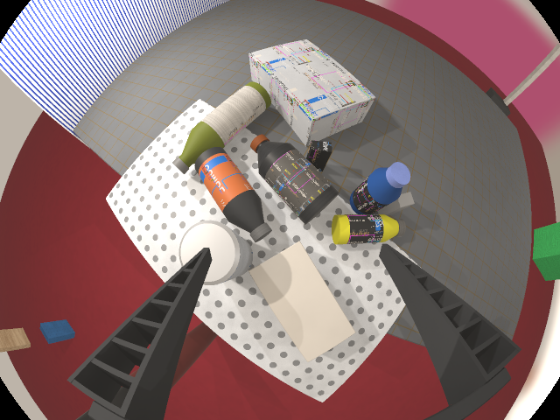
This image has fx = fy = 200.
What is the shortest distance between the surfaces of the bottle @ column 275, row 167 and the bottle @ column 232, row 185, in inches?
0.8 in
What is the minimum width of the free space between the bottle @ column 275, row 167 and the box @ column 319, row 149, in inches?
0.2 in
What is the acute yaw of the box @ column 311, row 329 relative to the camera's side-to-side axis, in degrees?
59 deg
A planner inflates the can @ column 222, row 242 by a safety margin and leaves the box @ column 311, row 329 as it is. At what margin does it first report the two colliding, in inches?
0.2 in
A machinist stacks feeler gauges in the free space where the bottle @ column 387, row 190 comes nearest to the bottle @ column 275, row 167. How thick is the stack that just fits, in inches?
1.2 in
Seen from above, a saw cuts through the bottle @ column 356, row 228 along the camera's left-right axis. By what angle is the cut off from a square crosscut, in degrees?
85 deg
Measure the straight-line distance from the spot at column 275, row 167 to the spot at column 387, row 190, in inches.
6.0 in
